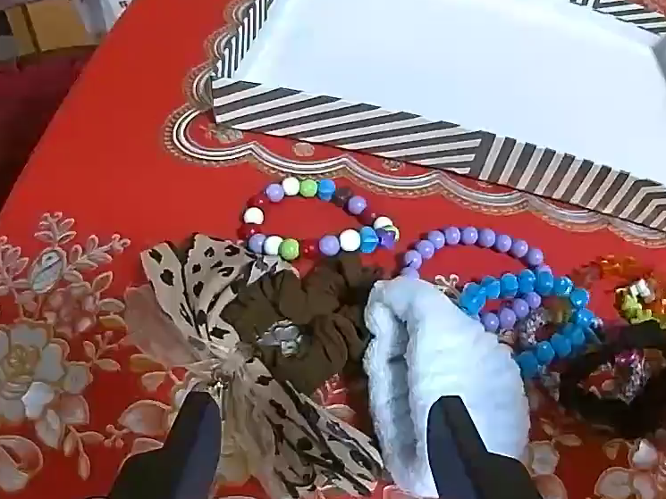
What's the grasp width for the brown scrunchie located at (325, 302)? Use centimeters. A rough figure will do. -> I'd say 6cm.
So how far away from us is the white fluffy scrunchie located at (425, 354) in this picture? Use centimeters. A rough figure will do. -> Maybe 19cm.
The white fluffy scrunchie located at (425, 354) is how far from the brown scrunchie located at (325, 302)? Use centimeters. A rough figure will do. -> Around 6cm.
